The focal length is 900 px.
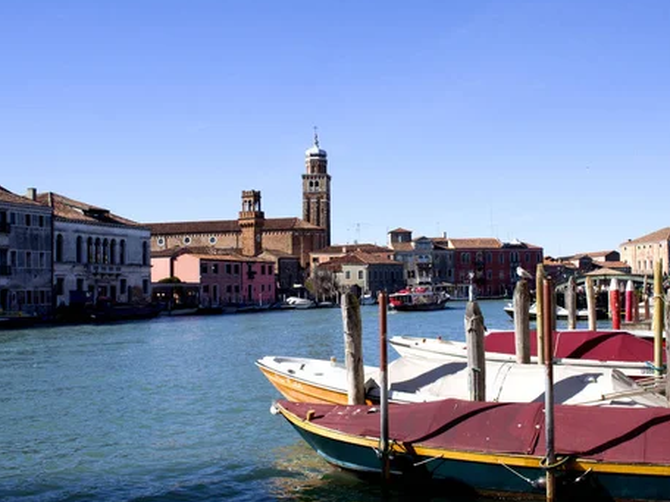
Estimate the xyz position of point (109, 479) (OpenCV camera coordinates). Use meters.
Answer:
(-2.83, 2.87, 11.33)

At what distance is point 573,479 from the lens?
914 centimetres

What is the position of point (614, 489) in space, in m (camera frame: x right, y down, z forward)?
(2.82, 2.40, 9.02)

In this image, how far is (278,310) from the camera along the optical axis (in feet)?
258

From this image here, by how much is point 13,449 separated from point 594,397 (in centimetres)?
829

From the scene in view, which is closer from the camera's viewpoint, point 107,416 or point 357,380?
point 357,380

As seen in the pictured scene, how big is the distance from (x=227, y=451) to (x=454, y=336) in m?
26.2

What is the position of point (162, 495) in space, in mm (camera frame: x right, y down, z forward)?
(-2012, 2852, 10505)

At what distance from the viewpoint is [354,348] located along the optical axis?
11.9 m

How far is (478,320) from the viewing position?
11629mm

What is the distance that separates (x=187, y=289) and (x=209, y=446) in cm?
6225

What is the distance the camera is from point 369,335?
4033 cm

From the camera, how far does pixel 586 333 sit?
17011 millimetres

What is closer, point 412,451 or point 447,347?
point 412,451

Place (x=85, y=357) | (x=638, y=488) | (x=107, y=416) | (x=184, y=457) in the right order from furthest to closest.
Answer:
1. (x=85, y=357)
2. (x=107, y=416)
3. (x=184, y=457)
4. (x=638, y=488)

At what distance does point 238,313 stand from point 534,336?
149 feet

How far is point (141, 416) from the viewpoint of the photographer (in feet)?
53.4

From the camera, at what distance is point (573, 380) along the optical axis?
1168cm

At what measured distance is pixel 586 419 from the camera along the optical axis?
9.61 metres

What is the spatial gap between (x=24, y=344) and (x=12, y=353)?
14.1 feet

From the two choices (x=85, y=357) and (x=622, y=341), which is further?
(x=85, y=357)

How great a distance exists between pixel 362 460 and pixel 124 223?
173 feet

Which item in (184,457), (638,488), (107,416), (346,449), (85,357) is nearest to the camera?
(638,488)
